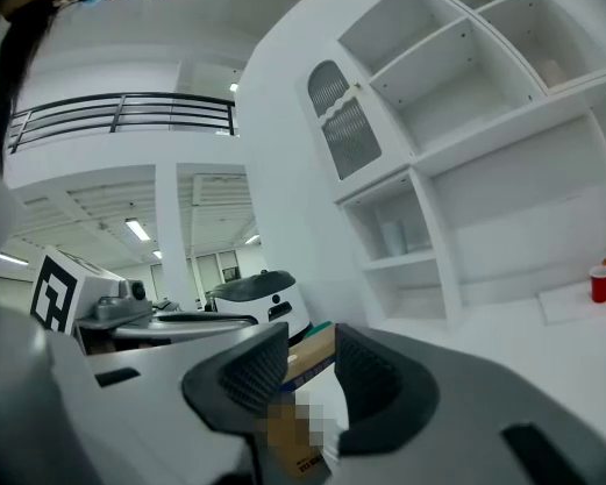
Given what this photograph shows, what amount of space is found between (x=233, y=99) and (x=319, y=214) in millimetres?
2656

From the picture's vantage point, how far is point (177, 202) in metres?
1.449

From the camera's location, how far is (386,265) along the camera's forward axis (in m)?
0.522

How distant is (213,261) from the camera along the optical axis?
5078mm

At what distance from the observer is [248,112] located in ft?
5.663

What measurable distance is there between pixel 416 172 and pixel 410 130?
29.8 centimetres

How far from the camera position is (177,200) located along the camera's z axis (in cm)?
145.4

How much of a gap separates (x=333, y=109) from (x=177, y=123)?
240.7 cm

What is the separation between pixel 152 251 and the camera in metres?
4.119

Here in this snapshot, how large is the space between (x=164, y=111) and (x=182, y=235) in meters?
1.905

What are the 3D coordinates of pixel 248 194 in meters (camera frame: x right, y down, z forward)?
(-1.000, -0.869, 3.083)

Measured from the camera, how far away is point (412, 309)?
59.8 cm

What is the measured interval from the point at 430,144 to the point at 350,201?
385 millimetres

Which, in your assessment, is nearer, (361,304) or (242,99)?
(361,304)

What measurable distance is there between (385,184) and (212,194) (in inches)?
112.22

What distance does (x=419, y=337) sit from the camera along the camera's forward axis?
43.1 cm

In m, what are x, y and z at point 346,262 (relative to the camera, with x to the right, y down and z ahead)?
(0.237, 0.109, 0.946)

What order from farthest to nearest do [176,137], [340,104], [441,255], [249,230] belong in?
[249,230] → [176,137] → [340,104] → [441,255]

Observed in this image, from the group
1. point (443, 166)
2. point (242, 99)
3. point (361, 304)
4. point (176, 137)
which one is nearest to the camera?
point (443, 166)

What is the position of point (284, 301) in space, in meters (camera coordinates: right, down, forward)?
(-0.111, 0.350, 1.007)

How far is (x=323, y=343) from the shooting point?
0.759m

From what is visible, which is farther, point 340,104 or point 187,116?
point 187,116

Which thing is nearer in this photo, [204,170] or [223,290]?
[223,290]
